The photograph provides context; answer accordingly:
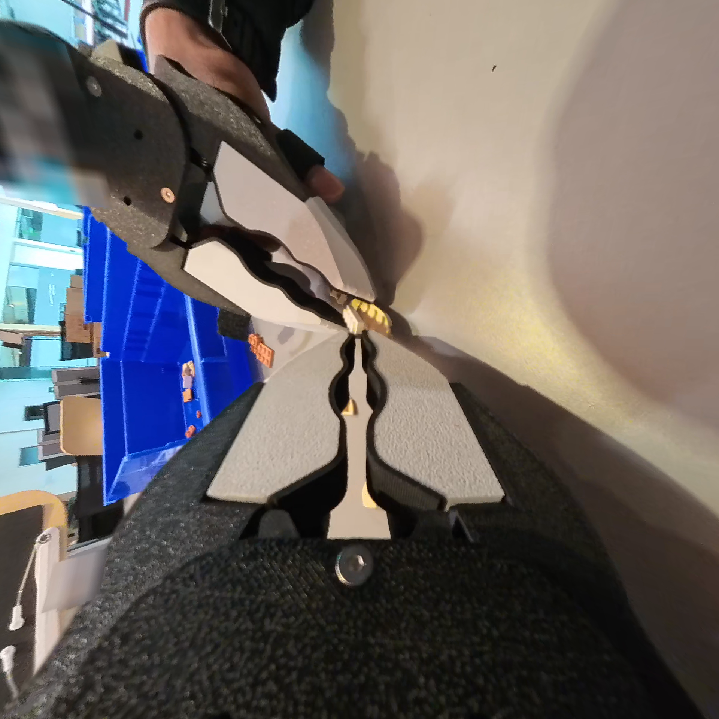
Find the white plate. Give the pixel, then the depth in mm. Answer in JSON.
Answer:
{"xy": [352, 321], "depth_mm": 147}

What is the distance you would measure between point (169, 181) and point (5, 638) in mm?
567

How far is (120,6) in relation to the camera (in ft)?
10.799

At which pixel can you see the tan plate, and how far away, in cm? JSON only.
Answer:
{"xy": [371, 311], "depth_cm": 15.6}

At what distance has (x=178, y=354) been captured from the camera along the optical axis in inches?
19.15

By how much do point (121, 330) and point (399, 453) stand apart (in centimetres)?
46.9

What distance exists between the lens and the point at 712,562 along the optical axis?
80 mm

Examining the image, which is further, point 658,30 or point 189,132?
point 189,132

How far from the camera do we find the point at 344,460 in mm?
74

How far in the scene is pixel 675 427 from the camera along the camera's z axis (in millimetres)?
85

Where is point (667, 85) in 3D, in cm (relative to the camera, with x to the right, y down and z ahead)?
(8.8, -7.8, 8.6)

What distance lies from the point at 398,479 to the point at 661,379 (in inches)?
3.30

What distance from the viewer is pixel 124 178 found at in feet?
0.448

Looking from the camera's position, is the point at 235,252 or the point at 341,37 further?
the point at 341,37

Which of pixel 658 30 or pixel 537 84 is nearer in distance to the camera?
pixel 658 30

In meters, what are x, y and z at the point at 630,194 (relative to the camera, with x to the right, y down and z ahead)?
(0.082, -0.050, 0.092)

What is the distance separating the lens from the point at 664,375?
0.087 m

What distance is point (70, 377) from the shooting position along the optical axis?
93.50 inches

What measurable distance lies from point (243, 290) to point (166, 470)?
0.362 ft
